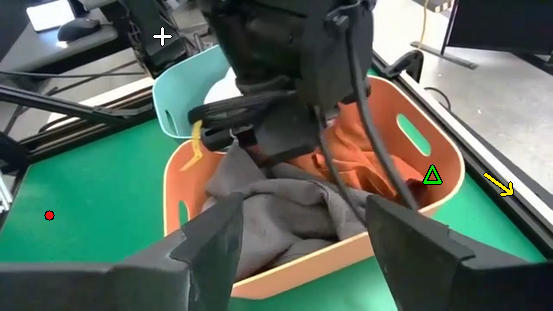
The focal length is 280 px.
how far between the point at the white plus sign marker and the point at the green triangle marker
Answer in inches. The straight-line distance between the point at the white plus sign marker and the point at the green triangle marker is 18.2 inches.
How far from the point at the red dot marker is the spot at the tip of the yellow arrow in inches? The Euclidean distance from the spot at the tip of the yellow arrow to the point at the red dot marker measures 27.0 inches.
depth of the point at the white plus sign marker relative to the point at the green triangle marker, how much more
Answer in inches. The depth gap between the point at the green triangle marker and the farther point at the white plus sign marker is 7.1 inches.
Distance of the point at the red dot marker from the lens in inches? The point at the red dot marker is at a depth of 18.7 inches.
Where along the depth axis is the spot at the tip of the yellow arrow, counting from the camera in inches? The depth of the spot at the tip of the yellow arrow is 12.6 inches.
